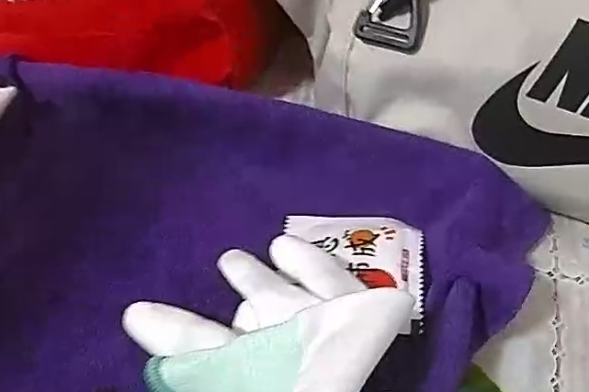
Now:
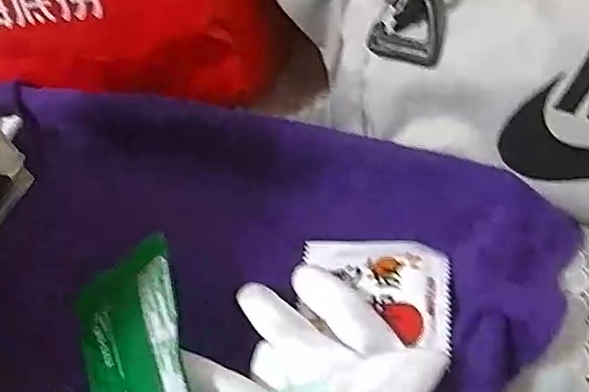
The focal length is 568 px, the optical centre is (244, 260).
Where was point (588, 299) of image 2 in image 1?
[555, 278]
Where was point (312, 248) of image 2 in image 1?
[293, 221]
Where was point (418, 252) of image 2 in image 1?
[393, 226]
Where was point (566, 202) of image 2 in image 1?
[536, 187]
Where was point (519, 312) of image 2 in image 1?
[489, 281]
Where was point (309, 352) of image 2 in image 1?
[287, 312]
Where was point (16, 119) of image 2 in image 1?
[10, 90]
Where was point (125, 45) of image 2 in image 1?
[122, 23]
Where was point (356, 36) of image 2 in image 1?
[343, 23]
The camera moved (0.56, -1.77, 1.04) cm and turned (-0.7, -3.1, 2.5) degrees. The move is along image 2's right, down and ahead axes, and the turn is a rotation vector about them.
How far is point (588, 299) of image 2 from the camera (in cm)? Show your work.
Same point in image 1: (555, 278)
Lens distortion: too large to triangulate
Depth ≈ 21.4 cm
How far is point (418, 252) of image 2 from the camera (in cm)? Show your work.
Same point in image 1: (393, 226)
Lens distortion: small
Without the rotation = (393, 226) rotated by (0.7, 3.1, -2.5) degrees = (425, 211)
Disparity in y = 211 − 252 = -41 px
Pixels from centre = 211 − 260 = -49 px
Depth = (focal length × move down − pixels from centre × move ahead) / disparity = (568 × (-1.77) − (-49) × 1.04) / (-41) = (-1005.36 − (-50.96)) / (-41) = -954.4 / (-41) = 23.3 cm
